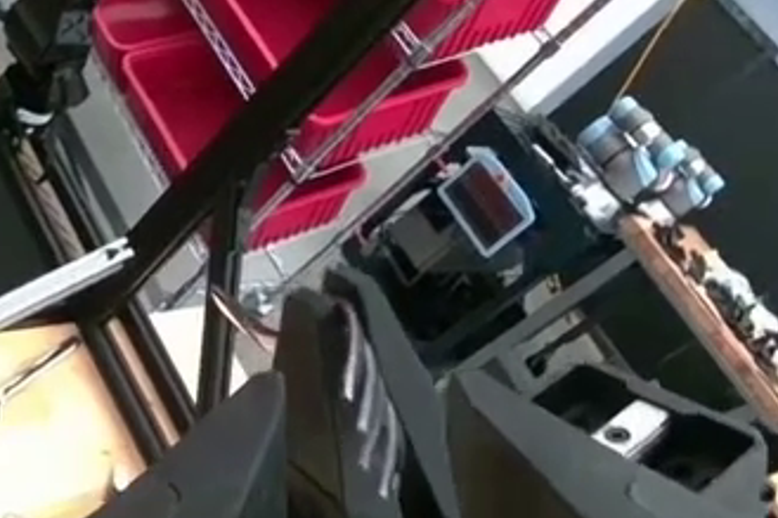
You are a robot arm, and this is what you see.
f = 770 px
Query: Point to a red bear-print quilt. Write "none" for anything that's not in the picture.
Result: none
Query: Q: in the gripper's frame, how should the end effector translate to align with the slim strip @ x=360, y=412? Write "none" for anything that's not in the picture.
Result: 0.003 metres to the right; 0.014 metres down
